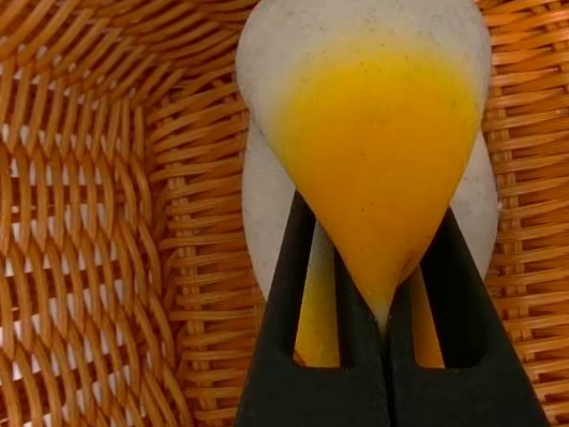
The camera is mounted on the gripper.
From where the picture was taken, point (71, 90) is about 0.194 meters away.
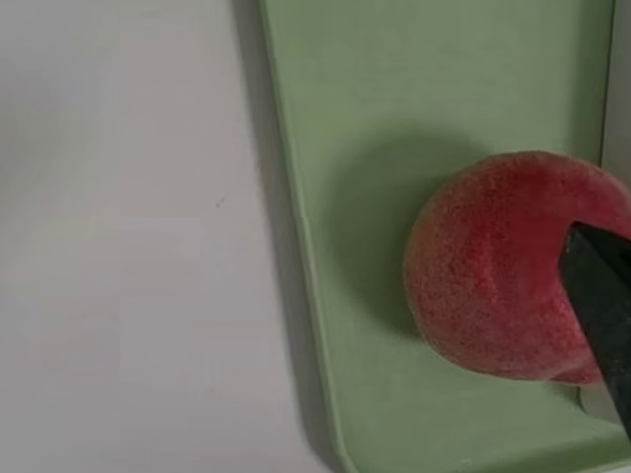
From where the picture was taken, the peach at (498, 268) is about 0.225 meters away.
